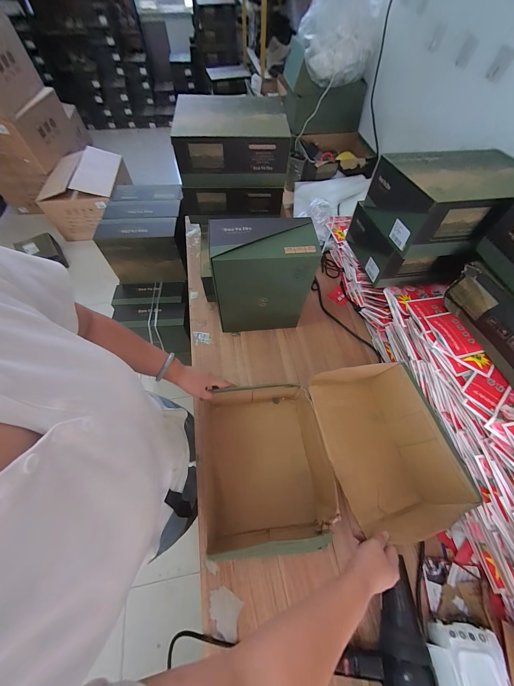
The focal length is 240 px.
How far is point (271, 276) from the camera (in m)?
0.632
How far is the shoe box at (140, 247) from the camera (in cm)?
110.5
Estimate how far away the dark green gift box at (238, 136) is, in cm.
75.5
